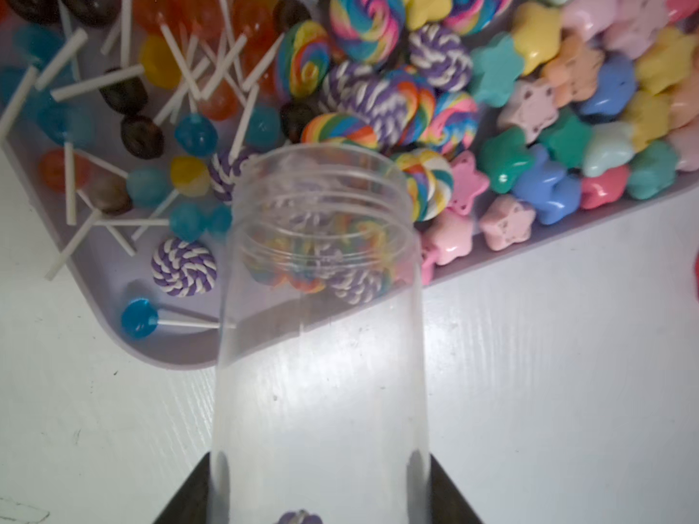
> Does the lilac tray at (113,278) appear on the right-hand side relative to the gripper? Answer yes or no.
No
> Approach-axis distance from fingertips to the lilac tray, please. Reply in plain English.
About 2.5 in.
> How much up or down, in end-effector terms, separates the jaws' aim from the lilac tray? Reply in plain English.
Target offset 1.1 in up.
